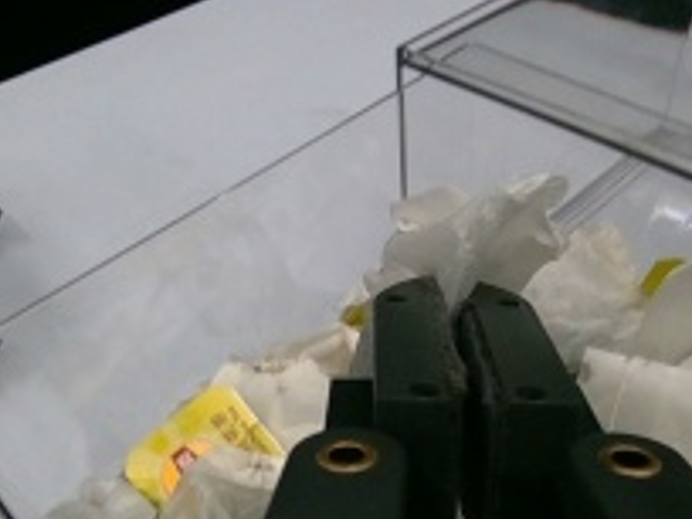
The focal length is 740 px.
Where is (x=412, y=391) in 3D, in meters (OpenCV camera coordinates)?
(0.007, 0.015, 0.080)

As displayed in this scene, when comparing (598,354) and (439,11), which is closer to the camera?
(598,354)

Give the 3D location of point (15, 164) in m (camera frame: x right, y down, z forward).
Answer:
(-0.169, -0.048, 0.391)

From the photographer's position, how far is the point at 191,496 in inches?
6.31

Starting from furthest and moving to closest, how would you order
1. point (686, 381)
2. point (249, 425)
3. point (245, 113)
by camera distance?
1. point (245, 113)
2. point (249, 425)
3. point (686, 381)

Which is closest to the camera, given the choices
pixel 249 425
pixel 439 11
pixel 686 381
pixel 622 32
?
pixel 686 381

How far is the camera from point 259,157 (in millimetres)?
378

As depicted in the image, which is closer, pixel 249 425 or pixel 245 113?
pixel 249 425

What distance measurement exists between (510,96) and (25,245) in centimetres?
24.6

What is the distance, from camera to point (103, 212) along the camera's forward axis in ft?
1.164

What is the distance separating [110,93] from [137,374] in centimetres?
29.7

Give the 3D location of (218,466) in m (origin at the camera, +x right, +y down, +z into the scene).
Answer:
(-0.029, 0.047, 0.166)

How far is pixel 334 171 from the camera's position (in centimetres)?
20.1

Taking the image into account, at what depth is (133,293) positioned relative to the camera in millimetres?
170

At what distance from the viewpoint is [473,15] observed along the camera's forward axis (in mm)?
216

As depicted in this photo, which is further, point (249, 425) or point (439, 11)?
point (439, 11)

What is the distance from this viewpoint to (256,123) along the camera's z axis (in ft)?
1.322

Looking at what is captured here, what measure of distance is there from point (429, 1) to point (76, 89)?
0.231 metres

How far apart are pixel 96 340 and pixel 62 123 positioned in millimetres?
283

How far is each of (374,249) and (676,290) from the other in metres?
0.098

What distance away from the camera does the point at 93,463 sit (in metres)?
0.188

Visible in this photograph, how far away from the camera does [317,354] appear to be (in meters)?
0.195

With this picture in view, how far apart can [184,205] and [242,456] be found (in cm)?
20.3
